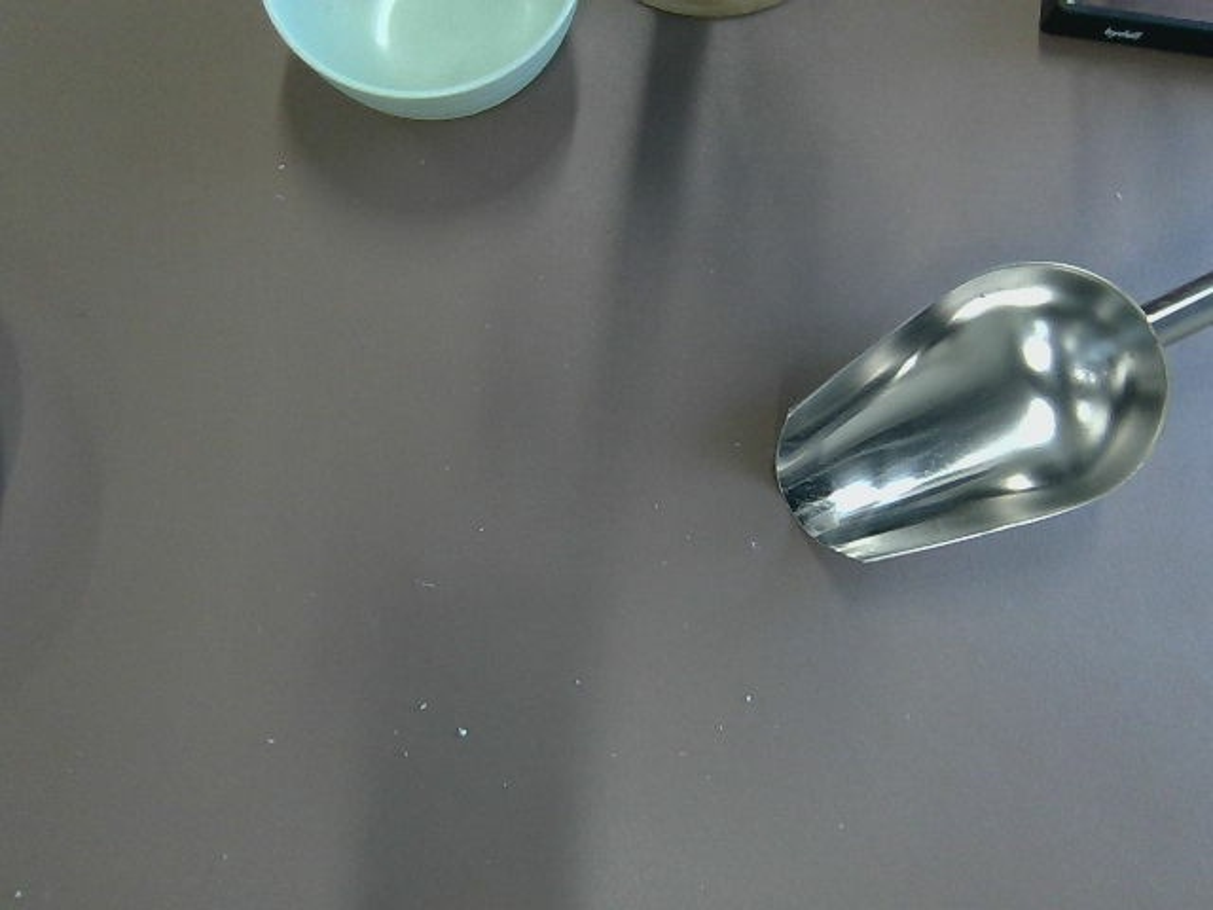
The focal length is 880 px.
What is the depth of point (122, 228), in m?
0.393
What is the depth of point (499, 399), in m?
0.377
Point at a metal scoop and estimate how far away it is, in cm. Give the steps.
Location: (975, 412)
Opposite edges: (776, 457), (1162, 358)
Size in pixels = sqrt((1162 - 776)^2 + (457 - 358)^2) = 398 px
Physical size ≈ 14.9 cm
Depth = focal length * physical size / size in pixels = 880 * 14.9 / 398 = 32.9 cm
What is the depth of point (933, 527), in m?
0.347
